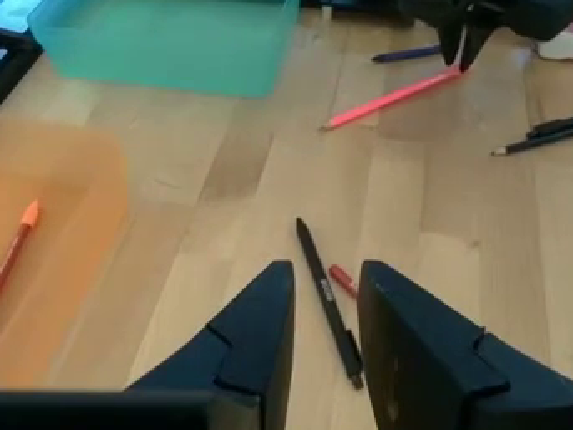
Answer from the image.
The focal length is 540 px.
[request] Estimate the camera's range to point (x=386, y=56). Reply in plain English.
[reply] About 22.8 inches from the camera.
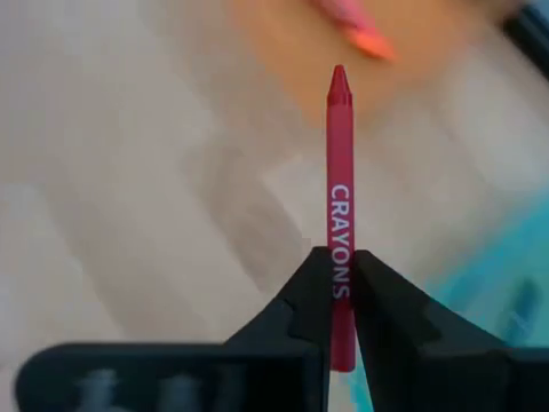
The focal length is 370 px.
[request] Estimate the camera's range to point (x=373, y=227). Reply in plain English.
[reply] About 10.8 inches from the camera.
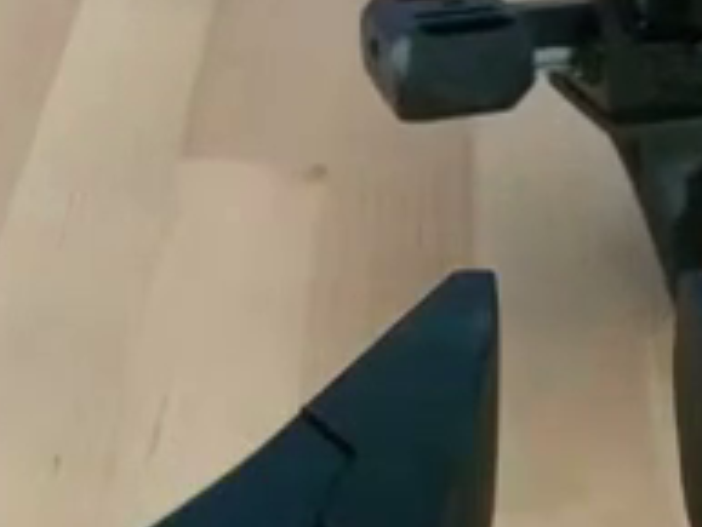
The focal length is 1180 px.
[request] Estimate the camera's range to point (x=565, y=187). Reply in plain English.
[reply] About 14.6 inches from the camera.
